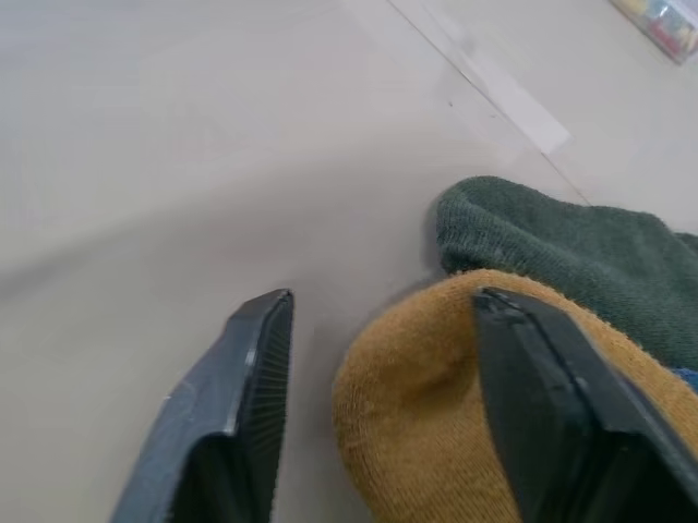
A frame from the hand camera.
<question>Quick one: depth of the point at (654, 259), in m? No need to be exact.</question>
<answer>0.17 metres</answer>
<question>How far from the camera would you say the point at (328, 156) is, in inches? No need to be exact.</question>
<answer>6 inches</answer>
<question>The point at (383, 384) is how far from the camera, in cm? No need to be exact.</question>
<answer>10 centimetres</answer>
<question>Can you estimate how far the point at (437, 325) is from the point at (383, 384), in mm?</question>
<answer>19 millimetres</answer>
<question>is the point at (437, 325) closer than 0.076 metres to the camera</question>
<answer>nope</answer>
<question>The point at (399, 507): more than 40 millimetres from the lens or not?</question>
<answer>yep</answer>
